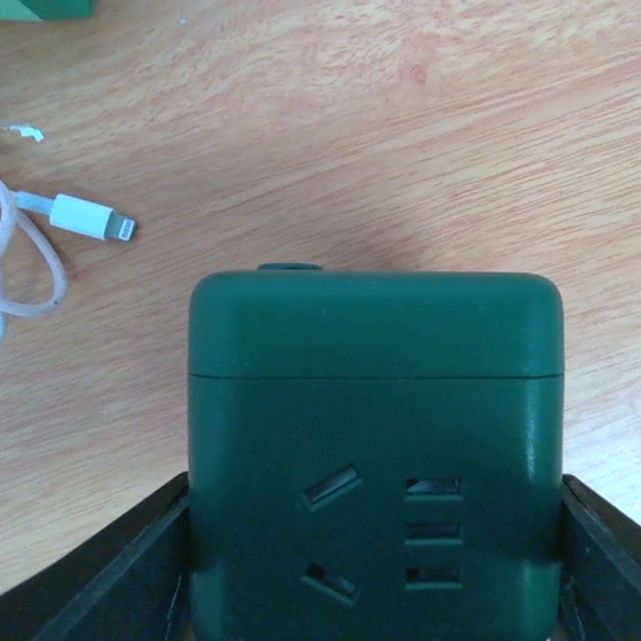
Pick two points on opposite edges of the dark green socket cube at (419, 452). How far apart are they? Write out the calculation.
Real size ≈ 5.3 cm
Edge pixels: (188, 452), (561, 452)
Size in the image = 561 − 188 = 373 px
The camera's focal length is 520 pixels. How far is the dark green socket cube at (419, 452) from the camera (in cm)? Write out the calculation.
Distance = focal length × real size ÷ size in the image = 520 × 5.3 ÷ 373 = 7.4 cm
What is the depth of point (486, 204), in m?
0.146
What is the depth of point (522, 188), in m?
0.146
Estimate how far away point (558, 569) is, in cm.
7.7
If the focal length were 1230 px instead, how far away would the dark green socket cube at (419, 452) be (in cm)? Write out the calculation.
Distance = focal length × real size ÷ size in the image = 1230 × 5.3 ÷ 373 = 17.5 cm
